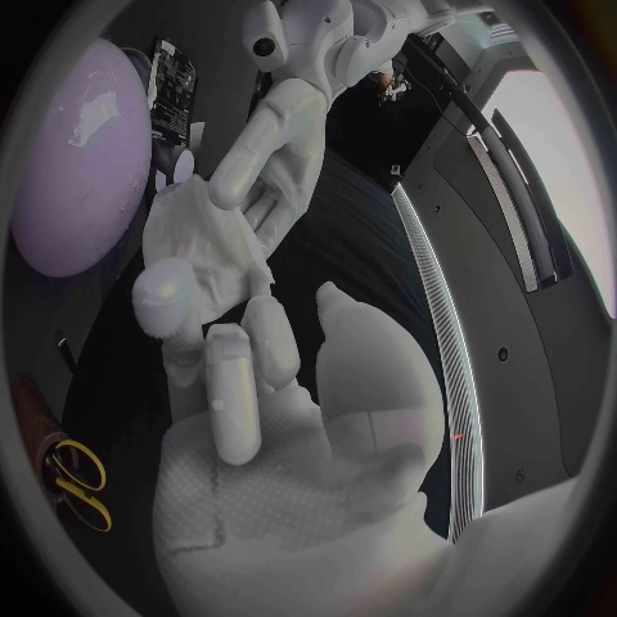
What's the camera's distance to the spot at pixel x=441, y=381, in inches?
39.1 inches.

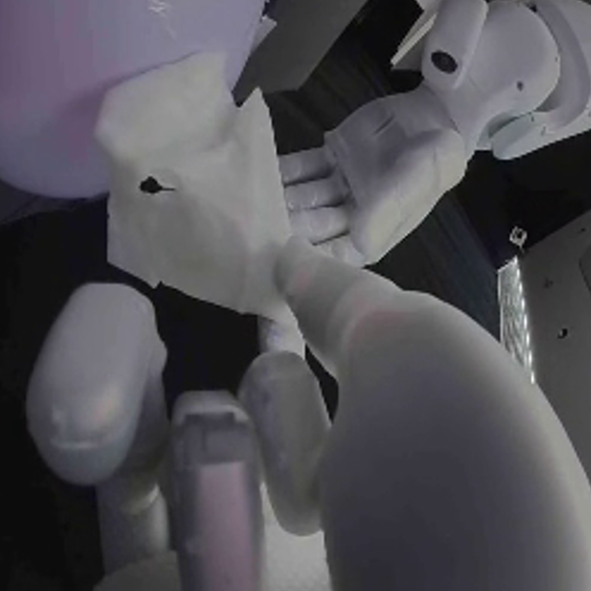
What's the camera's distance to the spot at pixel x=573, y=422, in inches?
45.0 inches.

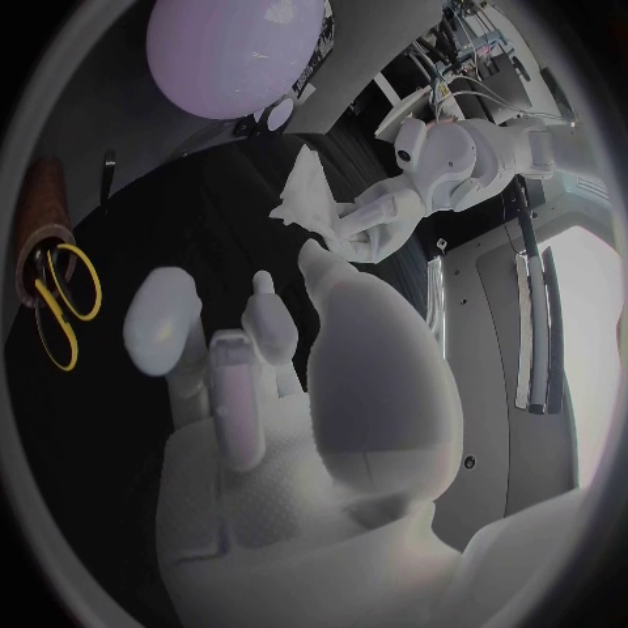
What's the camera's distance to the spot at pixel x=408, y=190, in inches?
7.3 inches.

